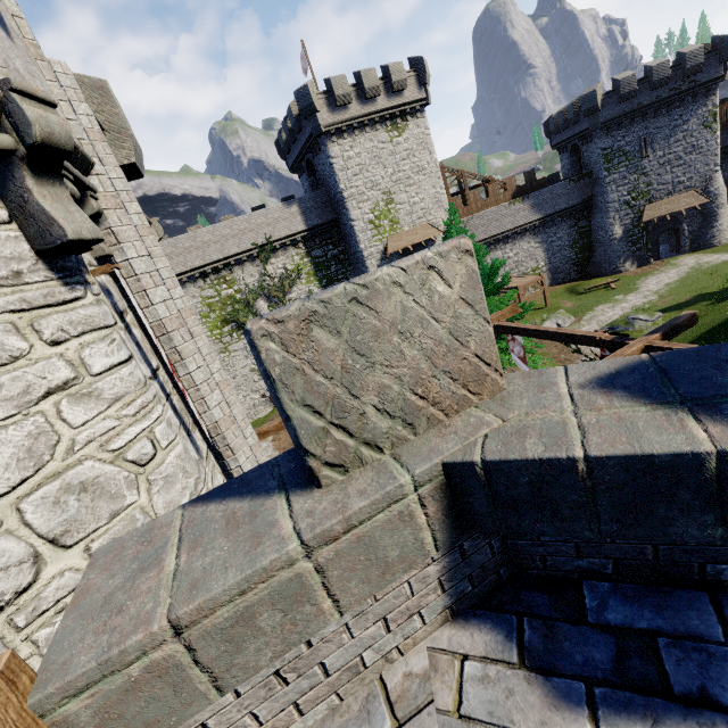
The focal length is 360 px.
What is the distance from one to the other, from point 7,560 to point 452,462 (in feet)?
13.2

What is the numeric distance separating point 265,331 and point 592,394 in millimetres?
1769

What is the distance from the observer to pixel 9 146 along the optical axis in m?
3.41

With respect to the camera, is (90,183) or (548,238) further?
(548,238)

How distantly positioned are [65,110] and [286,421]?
6.24 metres

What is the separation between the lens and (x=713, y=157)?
1323 inches

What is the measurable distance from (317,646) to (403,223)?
3369cm

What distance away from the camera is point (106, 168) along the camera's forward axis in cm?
756

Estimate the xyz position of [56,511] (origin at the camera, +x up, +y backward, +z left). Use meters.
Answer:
(-1.44, -3.57, 3.02)

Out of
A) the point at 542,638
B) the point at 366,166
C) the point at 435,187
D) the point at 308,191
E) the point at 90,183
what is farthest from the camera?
the point at 308,191

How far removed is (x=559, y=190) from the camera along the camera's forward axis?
121ft

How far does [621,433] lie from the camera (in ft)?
5.42

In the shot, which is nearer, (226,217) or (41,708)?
(41,708)

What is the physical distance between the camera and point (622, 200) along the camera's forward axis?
1405 inches

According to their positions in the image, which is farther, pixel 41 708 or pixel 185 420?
pixel 185 420

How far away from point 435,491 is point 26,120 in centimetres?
481

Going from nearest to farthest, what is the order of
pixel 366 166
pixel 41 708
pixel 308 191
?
pixel 41 708 → pixel 366 166 → pixel 308 191

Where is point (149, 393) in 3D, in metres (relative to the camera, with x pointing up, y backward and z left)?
(-0.38, -4.79, 2.82)

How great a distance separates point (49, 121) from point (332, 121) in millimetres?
29467

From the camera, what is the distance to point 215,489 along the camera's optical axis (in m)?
2.40

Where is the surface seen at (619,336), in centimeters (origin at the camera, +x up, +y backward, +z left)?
(70, -919, -645)

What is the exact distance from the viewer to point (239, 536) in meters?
1.88

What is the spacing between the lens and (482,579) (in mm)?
2225
